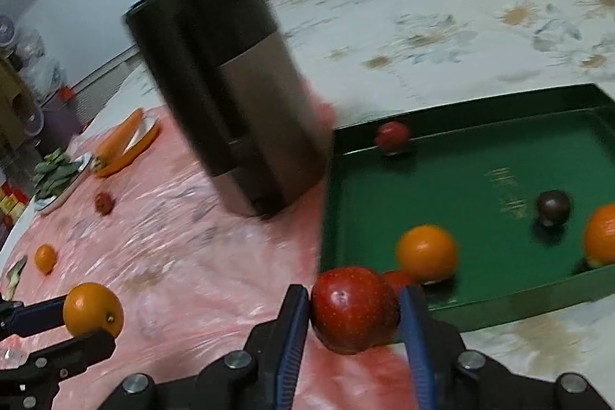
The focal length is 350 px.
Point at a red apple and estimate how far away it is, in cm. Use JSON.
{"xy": [352, 304], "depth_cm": 11.3}
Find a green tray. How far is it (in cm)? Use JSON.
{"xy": [480, 162], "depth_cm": 30.2}
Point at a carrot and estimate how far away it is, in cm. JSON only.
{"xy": [113, 147], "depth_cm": 53.6}
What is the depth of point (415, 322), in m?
0.096
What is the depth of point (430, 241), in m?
0.209
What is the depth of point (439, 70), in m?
0.442
